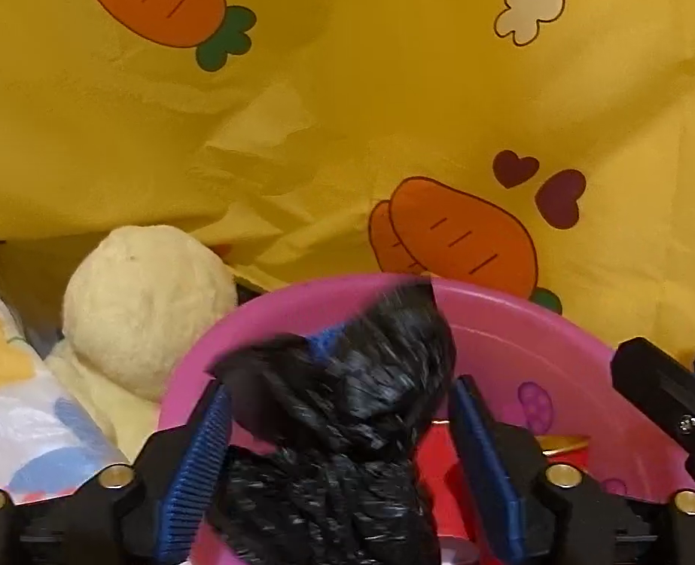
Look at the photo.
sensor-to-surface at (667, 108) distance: 0.251 m
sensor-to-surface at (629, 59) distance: 0.248 m
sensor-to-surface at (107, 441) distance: 0.213 m
